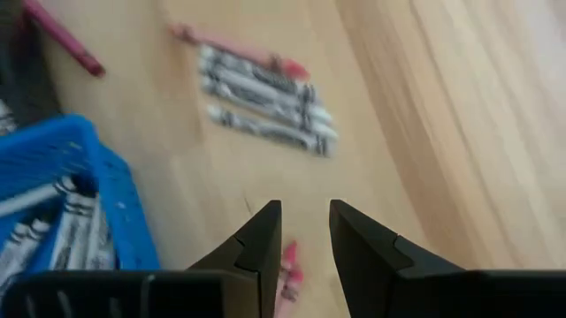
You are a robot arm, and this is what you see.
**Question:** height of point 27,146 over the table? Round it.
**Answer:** About 5 centimeters.

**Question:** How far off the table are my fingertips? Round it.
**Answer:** About 7 centimeters.

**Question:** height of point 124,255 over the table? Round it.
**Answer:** About 6 centimeters.

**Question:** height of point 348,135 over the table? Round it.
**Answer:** About 0 centimeters.

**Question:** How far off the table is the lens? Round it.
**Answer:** About 18 centimeters.

